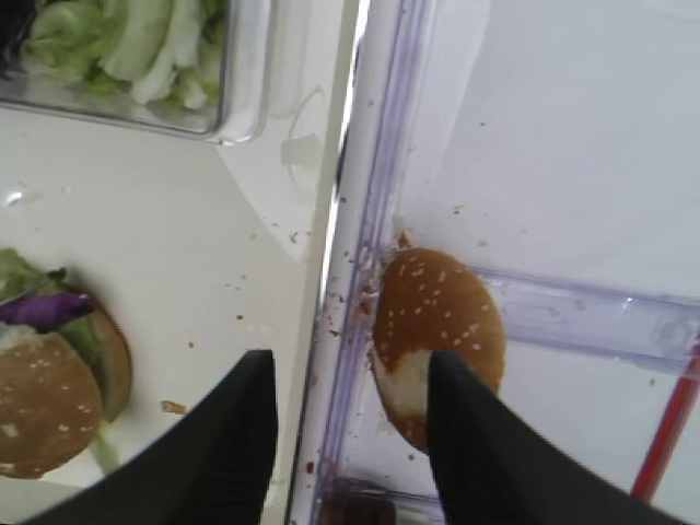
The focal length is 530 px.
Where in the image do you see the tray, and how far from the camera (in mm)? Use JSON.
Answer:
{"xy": [218, 253], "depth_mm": 254}

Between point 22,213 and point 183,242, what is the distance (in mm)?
77

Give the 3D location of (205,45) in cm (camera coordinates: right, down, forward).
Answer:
(-5.4, -7.4, 19.7)

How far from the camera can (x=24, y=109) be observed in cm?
23.5

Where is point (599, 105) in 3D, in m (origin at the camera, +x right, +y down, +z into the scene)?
(0.102, -0.058, 0.224)

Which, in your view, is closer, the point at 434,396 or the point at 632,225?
the point at 434,396

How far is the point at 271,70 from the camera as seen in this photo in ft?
0.739

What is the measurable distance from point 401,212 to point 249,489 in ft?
0.544

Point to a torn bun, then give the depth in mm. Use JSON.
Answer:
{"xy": [438, 338], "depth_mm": 189}

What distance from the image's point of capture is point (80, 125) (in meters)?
0.239

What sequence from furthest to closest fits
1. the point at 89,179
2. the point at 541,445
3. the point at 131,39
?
the point at 89,179 > the point at 131,39 > the point at 541,445

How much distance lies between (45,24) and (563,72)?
7.98 inches

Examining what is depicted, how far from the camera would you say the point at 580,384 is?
0.878ft

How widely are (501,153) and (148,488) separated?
0.201 metres

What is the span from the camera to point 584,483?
0.070 metres

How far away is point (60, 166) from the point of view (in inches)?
9.68

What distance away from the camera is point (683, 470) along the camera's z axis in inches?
11.06

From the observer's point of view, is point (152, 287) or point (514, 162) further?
point (152, 287)

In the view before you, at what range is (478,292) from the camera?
18.9cm
